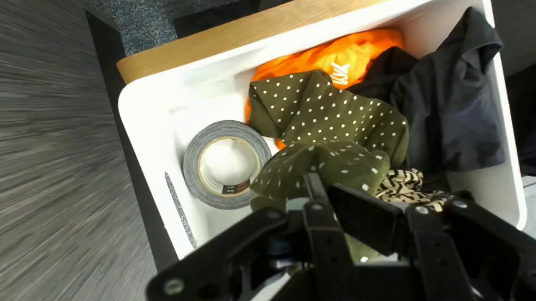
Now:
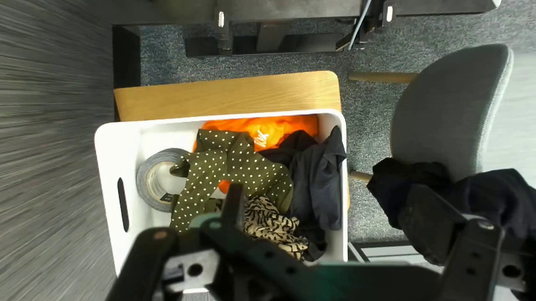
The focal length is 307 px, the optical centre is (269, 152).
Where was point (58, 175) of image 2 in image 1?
[70, 203]
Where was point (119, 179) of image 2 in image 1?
[165, 173]
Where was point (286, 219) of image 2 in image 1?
[409, 172]
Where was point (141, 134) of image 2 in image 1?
[171, 114]
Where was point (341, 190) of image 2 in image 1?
[496, 102]
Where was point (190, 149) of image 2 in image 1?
[242, 118]
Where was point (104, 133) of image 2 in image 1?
[132, 98]
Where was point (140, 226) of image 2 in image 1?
[203, 235]
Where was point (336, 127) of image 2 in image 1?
[471, 9]
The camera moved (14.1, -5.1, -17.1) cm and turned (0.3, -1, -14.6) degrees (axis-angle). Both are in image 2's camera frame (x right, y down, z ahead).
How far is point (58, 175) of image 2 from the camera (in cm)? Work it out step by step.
Same point in image 1: (70, 203)
Lens distortion: small
Corrected for the turn = (70, 203) rotated by (-0.3, 1, 14.6) degrees = (71, 153)
Shift in y = 153 - 175 = -22 px
Pixels from centre = 153 - 152 = 1 px
Depth = (focal length * move down - pixels from centre * move ahead) / shift = (307 * (-5.1) - 1 * (-17.1)) / (-22) = (-1565.7 - (-17.1)) / (-22) = -1548.6 / (-22) = 70.4 cm
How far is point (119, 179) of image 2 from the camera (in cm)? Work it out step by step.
Same point in image 1: (165, 173)
Lens distortion: small
Corrected for the turn = (165, 173) rotated by (-0.3, 1, 14.6) degrees = (169, 148)
Shift in x = 169 - 119 = 50 px
Pixels from centre = 169 - 269 = -100 px
Depth = (focal length * move right - pixels from centre * move ahead) / shift = (307 * 14.1 - (-100) * (-17.1)) / 50 = (4328.7 - 1710) / 50 = 2618.7 / 50 = 52.4 cm
